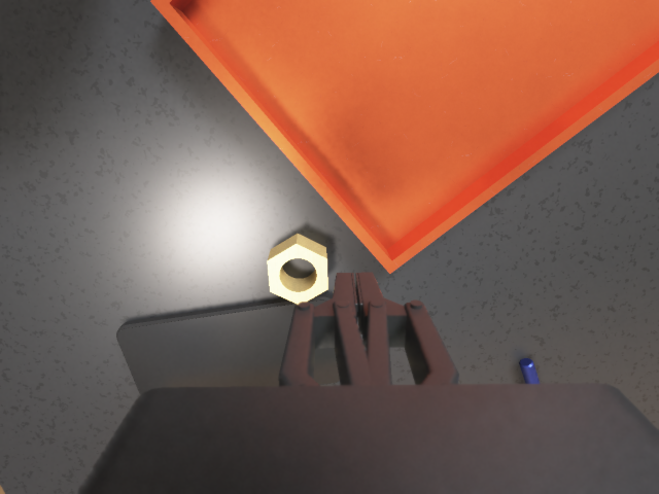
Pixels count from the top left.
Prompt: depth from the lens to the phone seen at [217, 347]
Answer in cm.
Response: It's about 28.2 centimeters away.

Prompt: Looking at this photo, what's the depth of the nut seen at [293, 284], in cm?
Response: 26.3 centimeters or so.

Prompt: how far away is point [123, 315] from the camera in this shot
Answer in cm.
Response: 27.8 centimeters.

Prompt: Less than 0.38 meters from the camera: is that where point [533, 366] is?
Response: Yes.

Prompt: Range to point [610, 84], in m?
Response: It's roughly 0.223 meters from the lens.

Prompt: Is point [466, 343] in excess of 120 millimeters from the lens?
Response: Yes.

